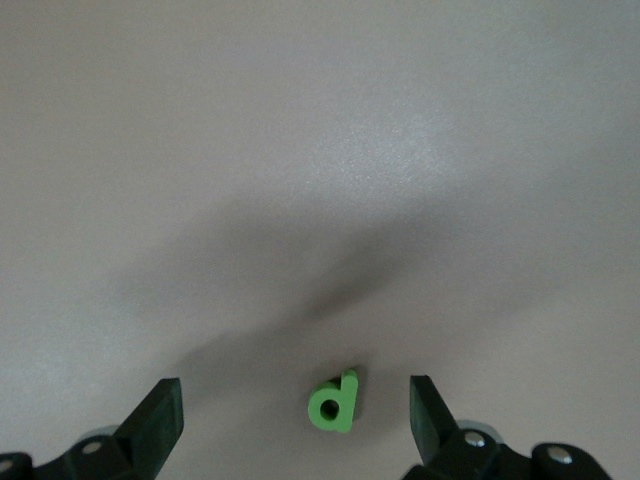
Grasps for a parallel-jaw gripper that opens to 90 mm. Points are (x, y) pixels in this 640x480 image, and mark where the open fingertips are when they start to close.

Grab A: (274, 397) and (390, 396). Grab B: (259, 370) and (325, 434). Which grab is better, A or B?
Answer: A

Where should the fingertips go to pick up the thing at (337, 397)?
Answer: [[289, 393], [374, 400]]

